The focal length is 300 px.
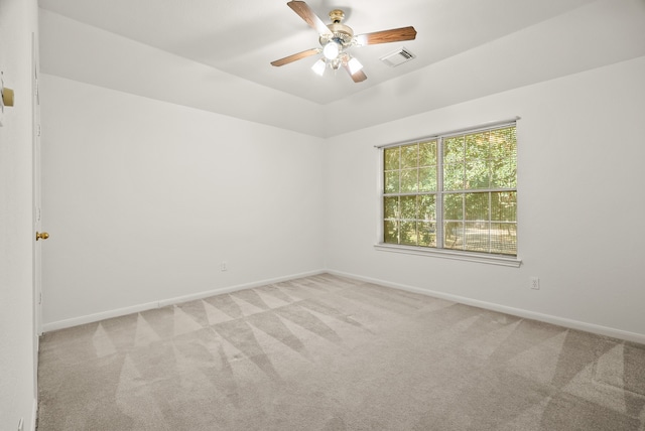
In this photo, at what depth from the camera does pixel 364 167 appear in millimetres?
5090

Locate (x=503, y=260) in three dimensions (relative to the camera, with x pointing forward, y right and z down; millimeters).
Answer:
(3559, 2128, 527)

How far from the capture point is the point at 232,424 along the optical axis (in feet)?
5.63

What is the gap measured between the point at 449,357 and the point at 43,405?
2.84 meters

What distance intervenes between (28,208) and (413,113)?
4241mm

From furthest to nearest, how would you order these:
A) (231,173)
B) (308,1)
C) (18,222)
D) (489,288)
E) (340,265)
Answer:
(340,265), (231,173), (489,288), (308,1), (18,222)

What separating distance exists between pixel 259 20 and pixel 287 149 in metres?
2.50

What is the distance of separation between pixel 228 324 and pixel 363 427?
1936 mm

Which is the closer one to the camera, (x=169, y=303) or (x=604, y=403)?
(x=604, y=403)

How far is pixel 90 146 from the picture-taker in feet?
10.8

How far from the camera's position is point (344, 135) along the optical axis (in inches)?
213

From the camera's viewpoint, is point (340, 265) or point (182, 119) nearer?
point (182, 119)

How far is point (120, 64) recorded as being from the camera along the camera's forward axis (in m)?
3.18

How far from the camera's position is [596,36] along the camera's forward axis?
2676 mm

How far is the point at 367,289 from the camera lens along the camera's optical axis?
4.55 meters

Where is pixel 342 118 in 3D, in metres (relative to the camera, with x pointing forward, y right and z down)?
(5.01, 0.33, -1.61)

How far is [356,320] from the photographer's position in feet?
10.8

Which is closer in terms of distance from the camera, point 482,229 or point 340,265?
point 482,229

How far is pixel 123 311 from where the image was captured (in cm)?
348

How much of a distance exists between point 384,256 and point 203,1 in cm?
387

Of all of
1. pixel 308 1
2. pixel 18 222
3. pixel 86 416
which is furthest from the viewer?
pixel 308 1

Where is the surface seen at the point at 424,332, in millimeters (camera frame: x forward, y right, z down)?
(2979, 1007, 1156)

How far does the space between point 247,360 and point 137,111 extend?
10.2 ft
